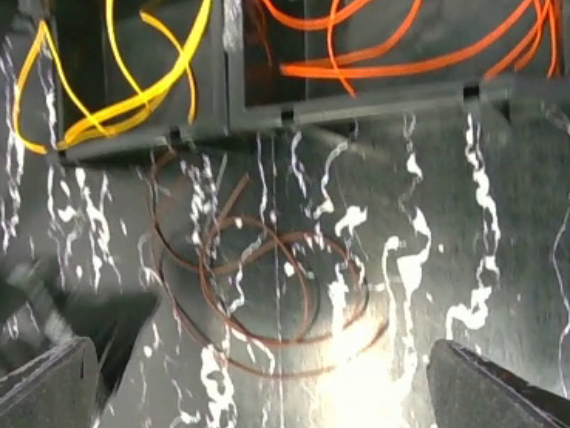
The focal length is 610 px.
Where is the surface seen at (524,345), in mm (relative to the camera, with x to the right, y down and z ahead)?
(131, 72, 329)

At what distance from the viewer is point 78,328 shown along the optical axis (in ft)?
0.943

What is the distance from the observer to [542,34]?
1.071 ft

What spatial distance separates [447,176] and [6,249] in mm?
379

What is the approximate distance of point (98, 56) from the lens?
46.1 centimetres

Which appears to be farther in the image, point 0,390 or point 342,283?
point 342,283

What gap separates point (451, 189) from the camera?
35.0 cm

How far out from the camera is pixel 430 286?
13.91 inches

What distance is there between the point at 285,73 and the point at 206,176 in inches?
3.96

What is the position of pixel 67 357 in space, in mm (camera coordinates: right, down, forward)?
(-46, 31, 125)

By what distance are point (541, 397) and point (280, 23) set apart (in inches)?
11.83

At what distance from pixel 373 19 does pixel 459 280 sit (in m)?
0.161

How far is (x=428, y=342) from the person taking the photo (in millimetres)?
353

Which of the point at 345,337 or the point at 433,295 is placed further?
the point at 345,337

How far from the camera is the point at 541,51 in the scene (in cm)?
32.7

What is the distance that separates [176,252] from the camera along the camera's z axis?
437mm

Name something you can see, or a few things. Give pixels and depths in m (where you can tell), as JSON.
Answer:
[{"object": "thin yellow cable", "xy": [145, 36]}, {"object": "black plastic compartment bins", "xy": [386, 95], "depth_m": 0.286}]

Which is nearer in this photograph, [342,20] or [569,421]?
[569,421]
